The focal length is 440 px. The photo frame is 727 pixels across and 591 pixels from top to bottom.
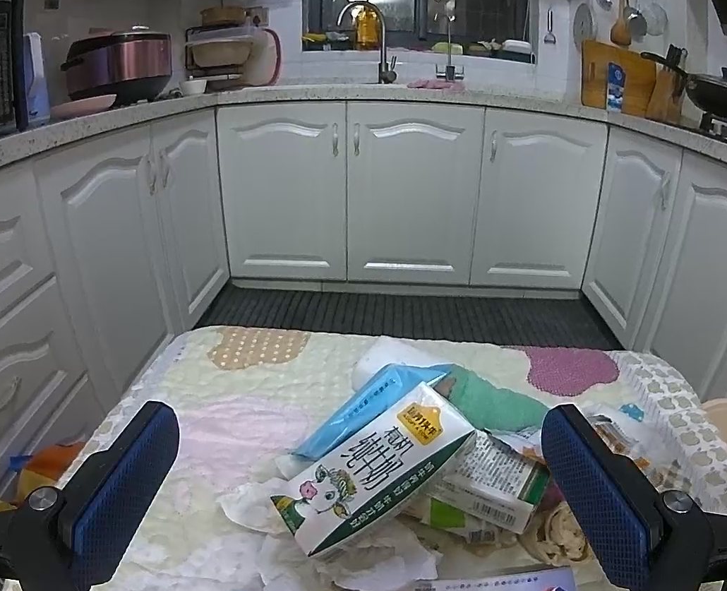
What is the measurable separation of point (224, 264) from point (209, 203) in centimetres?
27.4

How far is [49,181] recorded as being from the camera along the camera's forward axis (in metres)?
0.602

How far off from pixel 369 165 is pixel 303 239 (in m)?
0.362

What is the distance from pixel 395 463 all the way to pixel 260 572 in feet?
0.370

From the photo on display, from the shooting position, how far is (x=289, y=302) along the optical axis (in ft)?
5.162

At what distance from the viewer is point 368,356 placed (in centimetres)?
38.3

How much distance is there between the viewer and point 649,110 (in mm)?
1408

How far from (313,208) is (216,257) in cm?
39.2

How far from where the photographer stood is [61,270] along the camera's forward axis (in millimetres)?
665

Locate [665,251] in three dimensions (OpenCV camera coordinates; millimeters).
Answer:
(841, -121, 997)

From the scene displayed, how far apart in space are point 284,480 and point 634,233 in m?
1.297

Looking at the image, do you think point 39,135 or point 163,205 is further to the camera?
point 163,205

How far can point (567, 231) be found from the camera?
4.844 ft

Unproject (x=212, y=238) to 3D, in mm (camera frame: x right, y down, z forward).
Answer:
(-525, -199, 1448)

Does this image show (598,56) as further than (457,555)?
Yes

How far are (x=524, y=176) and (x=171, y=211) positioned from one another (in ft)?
3.737

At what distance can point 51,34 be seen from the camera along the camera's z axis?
0.903 meters

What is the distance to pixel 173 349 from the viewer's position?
1.459ft

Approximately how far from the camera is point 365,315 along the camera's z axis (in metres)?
1.505

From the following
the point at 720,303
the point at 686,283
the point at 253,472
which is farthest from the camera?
the point at 686,283

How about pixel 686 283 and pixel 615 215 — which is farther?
pixel 615 215

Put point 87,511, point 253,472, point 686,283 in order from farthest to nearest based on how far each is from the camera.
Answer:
point 686,283 > point 253,472 > point 87,511

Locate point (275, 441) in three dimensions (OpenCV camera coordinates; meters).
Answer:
(-0.071, 0.119, 0.336)
